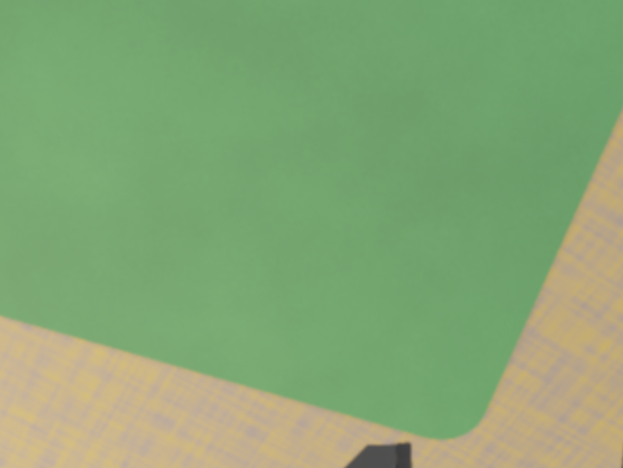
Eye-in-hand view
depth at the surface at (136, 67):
171 millimetres
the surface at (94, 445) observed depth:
221 millimetres
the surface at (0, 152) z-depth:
186 millimetres
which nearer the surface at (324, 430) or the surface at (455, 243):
the surface at (455, 243)
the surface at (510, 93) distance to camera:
159 millimetres
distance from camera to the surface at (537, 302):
180 millimetres
